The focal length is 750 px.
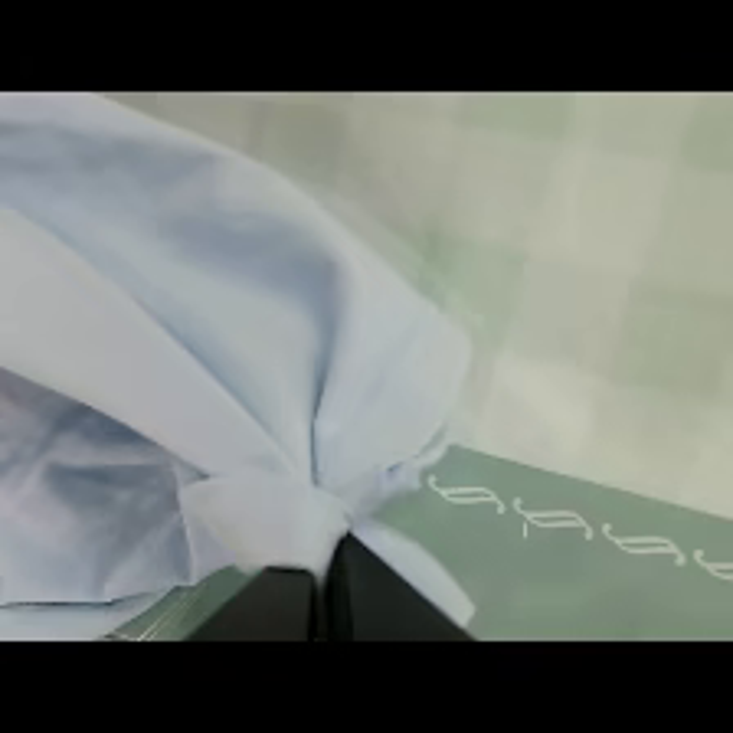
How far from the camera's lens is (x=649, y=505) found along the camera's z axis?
299 mm

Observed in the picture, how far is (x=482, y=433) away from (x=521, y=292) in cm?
5.9

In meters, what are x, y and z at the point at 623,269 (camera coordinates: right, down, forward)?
(0.114, -0.051, 0.280)

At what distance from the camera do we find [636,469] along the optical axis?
297mm

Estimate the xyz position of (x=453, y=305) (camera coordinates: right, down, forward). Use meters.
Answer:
(0.054, -0.041, 0.299)

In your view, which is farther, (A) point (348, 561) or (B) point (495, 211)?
(B) point (495, 211)

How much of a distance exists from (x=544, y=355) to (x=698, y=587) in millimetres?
112

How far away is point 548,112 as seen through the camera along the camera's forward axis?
0.274 meters

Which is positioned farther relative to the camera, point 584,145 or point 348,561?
point 584,145

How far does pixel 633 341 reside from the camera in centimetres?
28.5

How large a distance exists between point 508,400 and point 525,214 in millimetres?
73

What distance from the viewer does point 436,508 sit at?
0.319m

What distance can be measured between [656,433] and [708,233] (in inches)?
2.99

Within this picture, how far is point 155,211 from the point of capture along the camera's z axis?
28.5 centimetres

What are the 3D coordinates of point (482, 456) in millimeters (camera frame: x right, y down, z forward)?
(68, 20, 310)

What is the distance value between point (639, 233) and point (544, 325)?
46mm

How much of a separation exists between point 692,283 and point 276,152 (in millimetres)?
166

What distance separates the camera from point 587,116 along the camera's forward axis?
271mm

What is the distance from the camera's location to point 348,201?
0.299 metres

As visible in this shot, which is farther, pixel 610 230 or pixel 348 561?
pixel 610 230

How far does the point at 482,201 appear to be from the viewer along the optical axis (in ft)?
0.942
